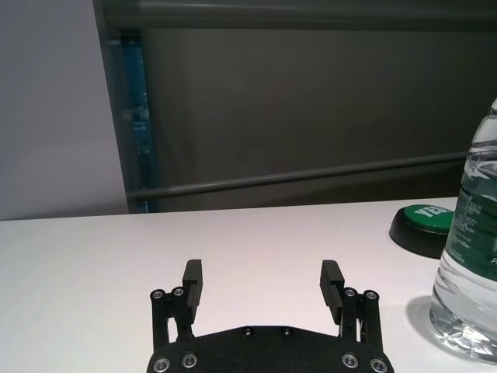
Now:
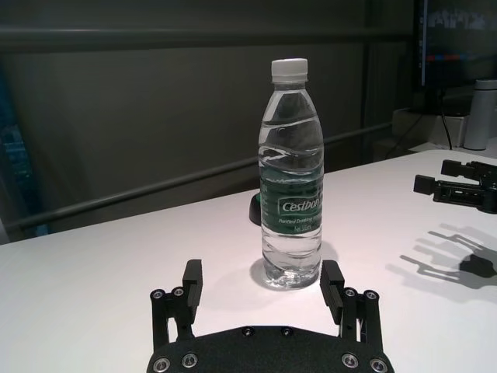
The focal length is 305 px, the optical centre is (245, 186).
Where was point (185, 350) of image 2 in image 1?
on the gripper
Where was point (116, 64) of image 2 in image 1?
[242, 47]
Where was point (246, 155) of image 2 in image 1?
[361, 159]
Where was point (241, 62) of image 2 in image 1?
[375, 53]
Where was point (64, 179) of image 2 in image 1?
[177, 158]
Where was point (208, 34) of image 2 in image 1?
[352, 15]
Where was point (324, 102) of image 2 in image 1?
[467, 108]
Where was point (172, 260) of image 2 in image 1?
[298, 272]
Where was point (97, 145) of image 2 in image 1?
[212, 129]
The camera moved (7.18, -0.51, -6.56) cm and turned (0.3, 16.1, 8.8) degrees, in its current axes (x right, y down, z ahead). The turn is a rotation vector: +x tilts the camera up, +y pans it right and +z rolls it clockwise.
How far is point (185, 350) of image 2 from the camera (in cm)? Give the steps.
Match in image 1: it moves with the camera, so can't triangulate
Depth ≈ 10.0 cm
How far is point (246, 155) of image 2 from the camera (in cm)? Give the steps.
Match in image 1: (361, 159)
Lens distortion: small
Corrected for the turn = (361, 159) rotated by (-0.3, -16.1, -8.8) degrees = (266, 152)
Disparity in x = 266 − 246 = 20 px
Pixels from centre = 266 − 245 = 21 px
Depth = (focal length × move right − pixels from centre × move ahead) / disparity = (305 × 7.18 − 21 × (-6.56)) / 20 = (2189.9 − (-137.76)) / 20 = 2327.66 / 20 = 116.4 cm
